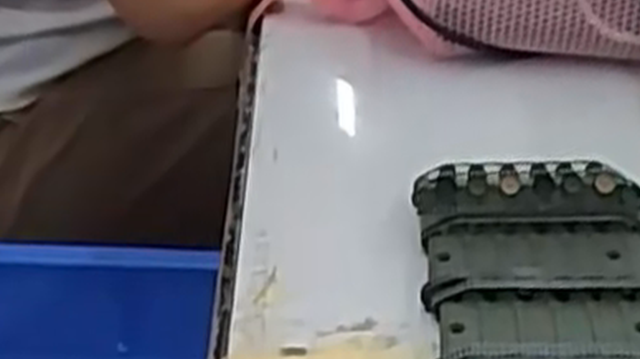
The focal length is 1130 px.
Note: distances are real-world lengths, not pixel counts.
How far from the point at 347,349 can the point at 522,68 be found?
0.24 m

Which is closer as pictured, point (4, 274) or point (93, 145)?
point (4, 274)

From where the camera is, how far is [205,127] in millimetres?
849

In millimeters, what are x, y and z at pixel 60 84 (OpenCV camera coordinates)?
(-196, -72, 864)

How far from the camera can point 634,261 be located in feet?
1.42

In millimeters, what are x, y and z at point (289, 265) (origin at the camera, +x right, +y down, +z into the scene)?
(-12, 35, 460)

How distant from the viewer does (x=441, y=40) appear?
603 mm

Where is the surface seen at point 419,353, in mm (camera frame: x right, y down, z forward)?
(36, 63, 408)

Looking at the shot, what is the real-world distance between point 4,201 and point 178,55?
0.666 feet

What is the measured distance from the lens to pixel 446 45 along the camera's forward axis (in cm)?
60.5

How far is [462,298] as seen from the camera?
418 mm

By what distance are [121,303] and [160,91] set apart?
25.9 centimetres

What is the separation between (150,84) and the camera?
863 millimetres

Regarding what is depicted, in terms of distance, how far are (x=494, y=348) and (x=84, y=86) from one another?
0.55 metres

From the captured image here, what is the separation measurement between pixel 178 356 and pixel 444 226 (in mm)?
258

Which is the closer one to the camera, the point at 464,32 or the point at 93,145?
the point at 464,32

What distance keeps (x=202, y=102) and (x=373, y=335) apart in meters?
0.47

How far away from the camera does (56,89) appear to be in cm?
86.0

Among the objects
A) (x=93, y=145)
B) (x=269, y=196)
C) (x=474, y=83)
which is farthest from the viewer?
(x=93, y=145)

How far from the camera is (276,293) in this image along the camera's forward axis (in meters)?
0.45

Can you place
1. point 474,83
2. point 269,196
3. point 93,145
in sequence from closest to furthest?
point 269,196
point 474,83
point 93,145

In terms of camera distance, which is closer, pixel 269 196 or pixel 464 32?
pixel 269 196

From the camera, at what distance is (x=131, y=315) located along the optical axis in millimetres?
648
